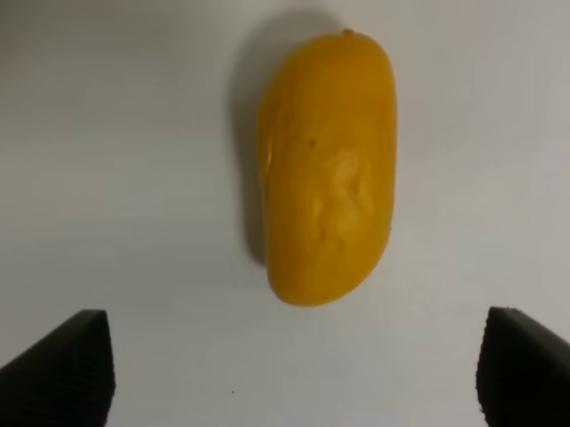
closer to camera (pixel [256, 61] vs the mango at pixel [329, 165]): The mango at pixel [329, 165]
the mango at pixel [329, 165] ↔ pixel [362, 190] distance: 0.017 meters
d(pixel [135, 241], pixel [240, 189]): 0.057 meters
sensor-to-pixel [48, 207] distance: 0.254 meters
